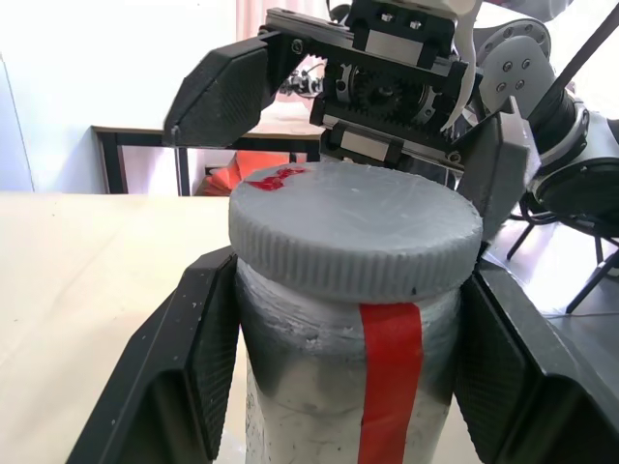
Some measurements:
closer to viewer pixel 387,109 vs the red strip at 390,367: The red strip at 390,367
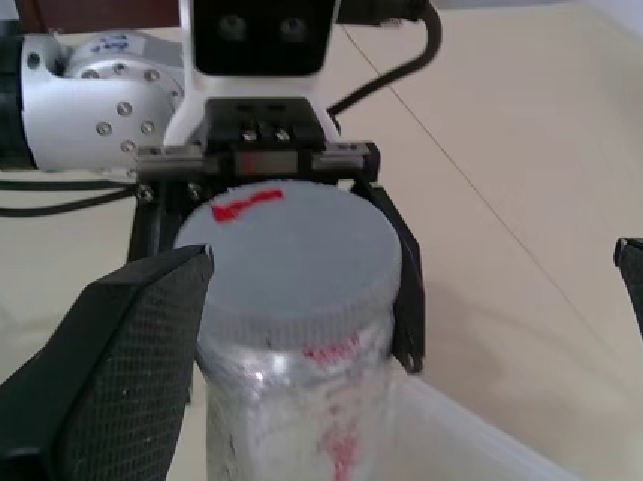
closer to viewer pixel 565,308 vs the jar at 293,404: The jar at 293,404
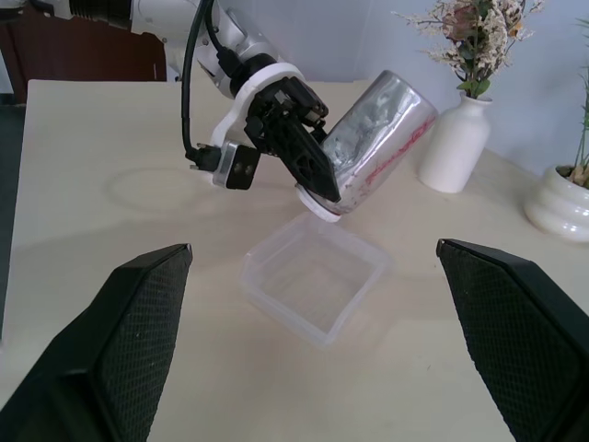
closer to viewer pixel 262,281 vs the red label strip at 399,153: The red label strip at 399,153
